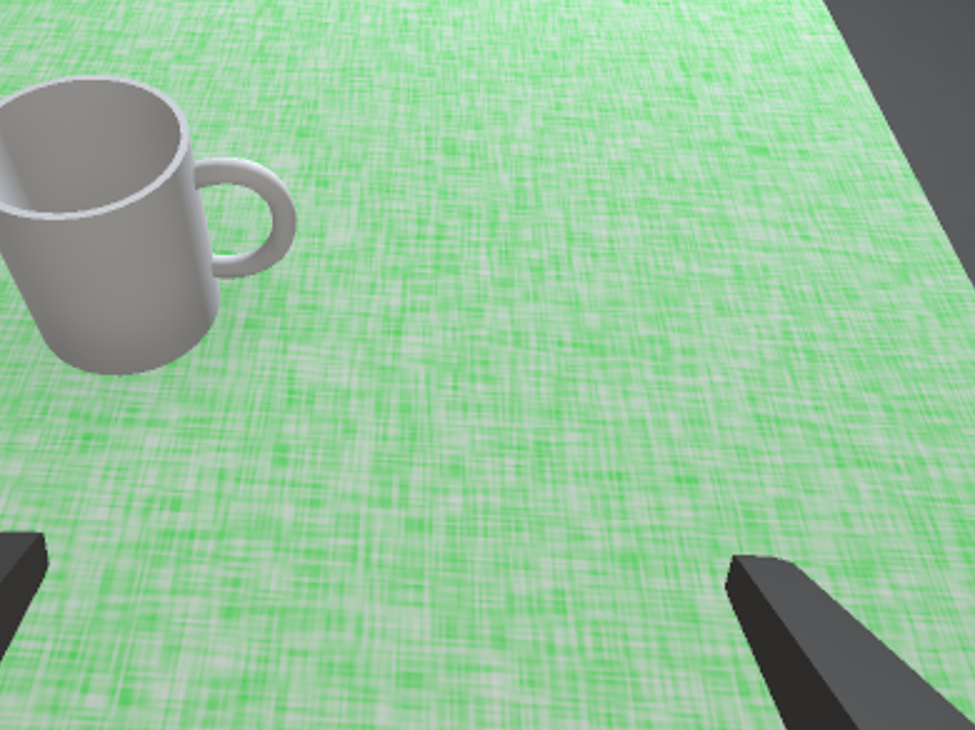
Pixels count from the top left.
whats the distance to the mug from the gripper fingers
Give it in cm. Round it. Number only. Answer: 22
Are the gripper fingertips closer than 55 centimetres to the point at (443,323)? Write 1 for yes and 0 for no. Answer: 1
If we only count the gripper's forward direction, how far is the point at (191,478) from the fingertips (cm)? Round it. Number only. Answer: 18
Estimate how far the point at (191,478) sits to the left or right of the gripper tips. Give it in cm. Round it. Number only. Count left as positive. Answer: +8
How far is it from the fingertips to the point at (216,486) (cm)? Round it. Number only. Answer: 22
